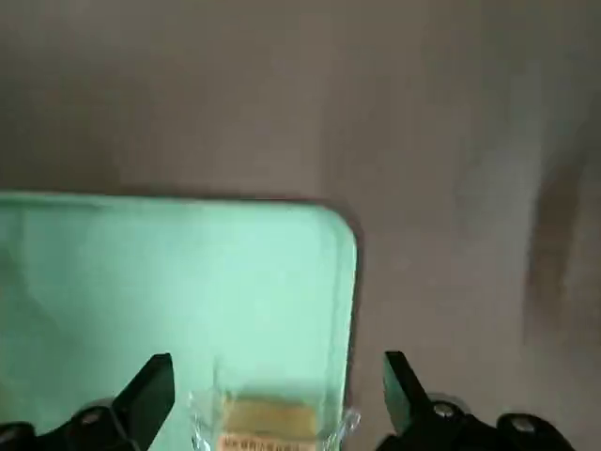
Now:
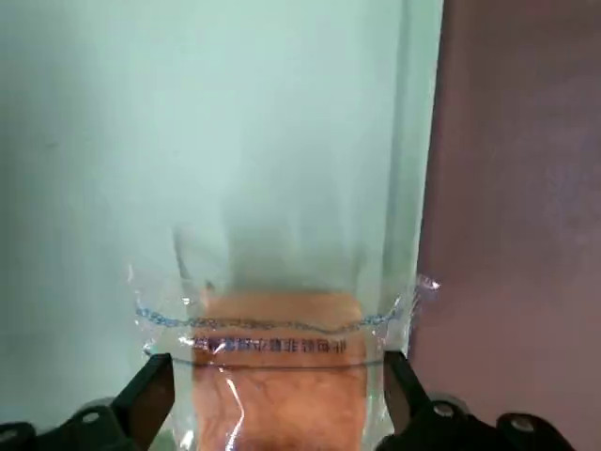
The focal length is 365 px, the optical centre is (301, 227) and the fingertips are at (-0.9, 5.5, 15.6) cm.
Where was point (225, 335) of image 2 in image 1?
[241, 439]
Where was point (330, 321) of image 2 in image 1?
[299, 432]
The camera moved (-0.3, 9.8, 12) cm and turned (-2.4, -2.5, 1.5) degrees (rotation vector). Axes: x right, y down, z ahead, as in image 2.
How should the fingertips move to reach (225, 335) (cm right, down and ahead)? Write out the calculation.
Same point in image 1: (241, 439)
Lens distortion: small
Without the rotation = (241, 439) rotated by (2.4, 2.5, -1.5) degrees = (264, 419)
Parallax in y = 419 − 335 = 84 px
Pixels from centre = 419 − 227 = 192 px
Depth = (focal length × move down − pixels from centre × move ahead) ÷ parallax = (365 × 9.8 − 192 × 12) ÷ 84 = (3577 − 2304) ÷ 84 = 1273 ÷ 84 = 15.2 cm
Right of the camera = (x − centre x) × depth ÷ focal length = (225 − 301) × 15.2 ÷ 365 = -3.2 cm
Down from the camera = (y − centre y) × depth ÷ focal length = (335 − 227) × 15.2 ÷ 365 = 4.5 cm
From the fingertips = (right, down, depth) − fingertips = (-3.2, 4.5, 15.2) − (-0.9, 5.5, 15.6) = (-2.3, -1.0, -0.4) cm
If I closed now, would that point be between the fingertips? maybe
